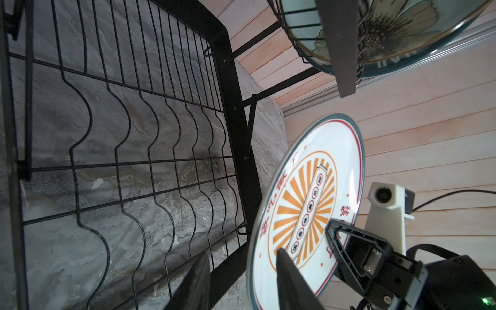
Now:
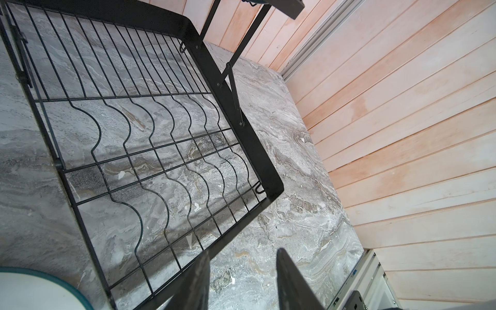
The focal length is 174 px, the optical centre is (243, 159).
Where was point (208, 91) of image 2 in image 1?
[221, 110]
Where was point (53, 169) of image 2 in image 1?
[1, 157]
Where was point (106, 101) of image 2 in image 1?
[110, 84]
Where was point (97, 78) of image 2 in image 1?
[105, 49]
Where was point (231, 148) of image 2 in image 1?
[227, 179]
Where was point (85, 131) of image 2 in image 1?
[68, 113]
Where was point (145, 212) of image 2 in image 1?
[113, 240]
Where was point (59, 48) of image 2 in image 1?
out of view
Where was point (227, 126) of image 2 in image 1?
[229, 153]
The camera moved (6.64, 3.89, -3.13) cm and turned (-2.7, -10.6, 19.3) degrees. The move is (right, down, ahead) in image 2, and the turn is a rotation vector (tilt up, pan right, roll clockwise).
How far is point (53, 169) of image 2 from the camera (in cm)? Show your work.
Same point in image 1: (1, 157)
Lens distortion: small
Without the rotation = (1, 157) rotated by (2.7, 10.6, -19.3) degrees = (86, 210)
Disparity in y = 210 − 169 = 41 px
Pixels from centre = 210 − 159 = 51 px
Depth = (focal length × move down − pixels from centre × move ahead) ÷ disparity = (174 × 3.89 − 51 × (-3.13)) ÷ 41 = (676.86 − (-159.63)) ÷ 41 = 836.49 ÷ 41 = 20.4 cm
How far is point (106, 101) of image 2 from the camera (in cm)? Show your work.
Same point in image 1: (110, 84)
Lens distortion: small
Without the rotation = (110, 84) rotated by (2.7, 10.6, -19.3) degrees = (137, 122)
Disparity in x = 137 − 106 = 31 px
Pixels from centre = 137 − 243 = -106 px
Depth = (focal length × move right − pixels from centre × move ahead) ÷ disparity = (174 × 6.64 − (-106) × (-3.13)) ÷ 31 = (1155.36 − 331.78) ÷ 31 = 823.58 ÷ 31 = 26.6 cm
